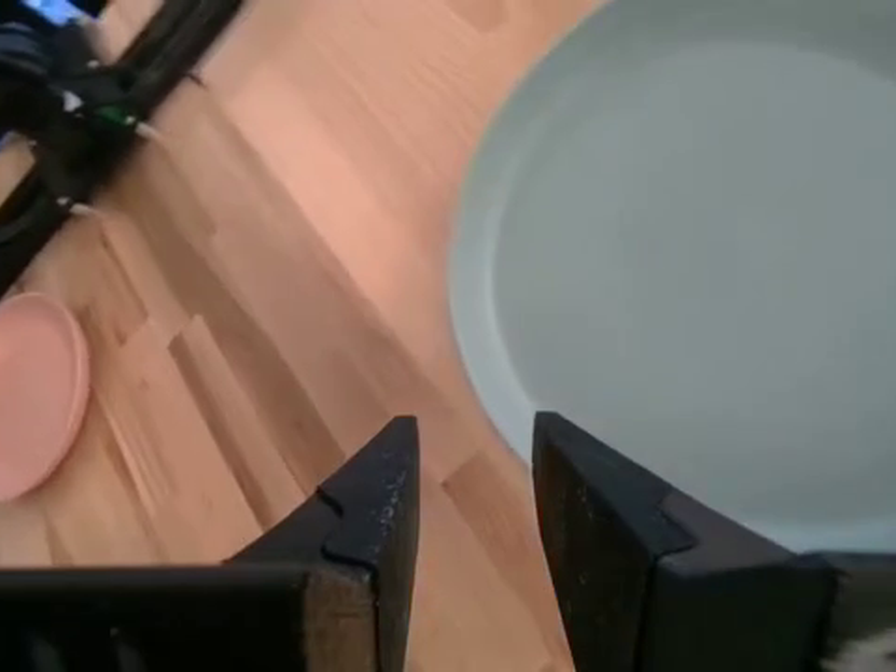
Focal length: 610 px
[request] Fingertips to the white plate at pixel (x=730, y=252): how far?
[reply] 5.1 inches.
